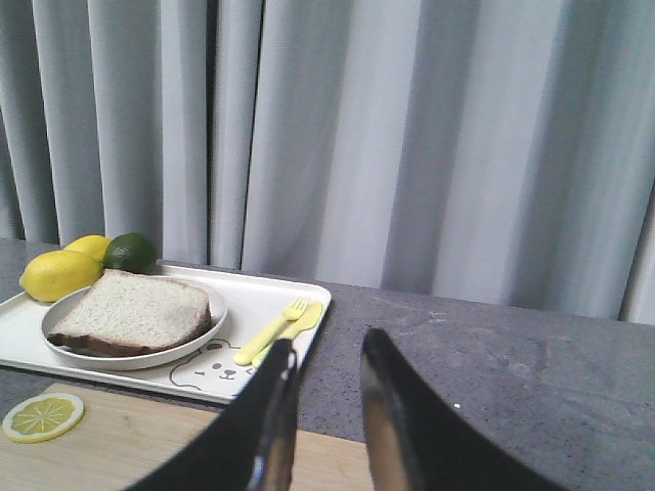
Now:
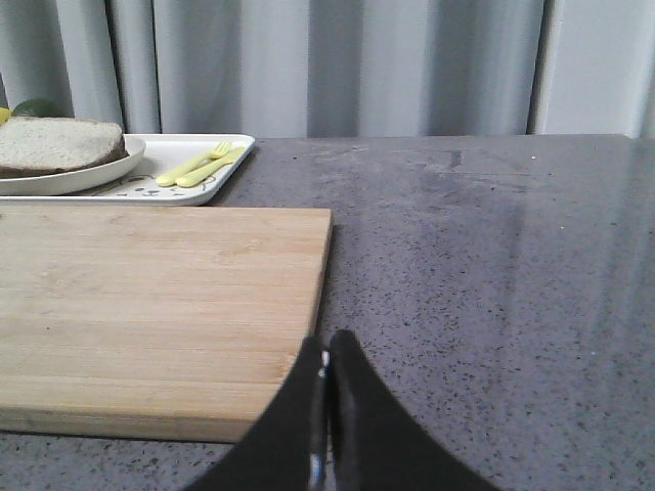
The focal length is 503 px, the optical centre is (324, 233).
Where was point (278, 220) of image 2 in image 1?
[355, 468]
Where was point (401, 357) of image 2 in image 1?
out of view
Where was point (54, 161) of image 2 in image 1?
[142, 335]
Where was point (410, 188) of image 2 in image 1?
[493, 407]
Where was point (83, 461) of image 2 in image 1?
out of view
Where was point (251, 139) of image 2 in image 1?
[328, 294]
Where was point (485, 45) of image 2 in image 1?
[579, 223]
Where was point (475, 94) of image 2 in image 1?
[564, 267]
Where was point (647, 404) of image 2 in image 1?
out of view
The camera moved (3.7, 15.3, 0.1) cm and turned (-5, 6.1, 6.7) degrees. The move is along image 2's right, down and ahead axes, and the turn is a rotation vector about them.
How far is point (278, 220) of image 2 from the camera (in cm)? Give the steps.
In image 1: (355, 468)
Lens distortion: small
Without the rotation = (355, 468) rotated by (5, -6.1, -6.7) degrees = (325, 414)
Disparity in y = 414 - 220 = 194 px
Pixels from centre = 414 - 233 = 181 px
Depth = (focal length · move down - pixels from centre · move ahead) / disparity = (503 · 15.3 - 181 · 0.1) / 194 = (7695.9 - 18.1) / 194 = 7677.8 / 194 = 39.6 cm
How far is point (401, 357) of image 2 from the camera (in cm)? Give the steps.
In image 1: out of view, so can't triangulate
Depth ≈ 26.5 cm
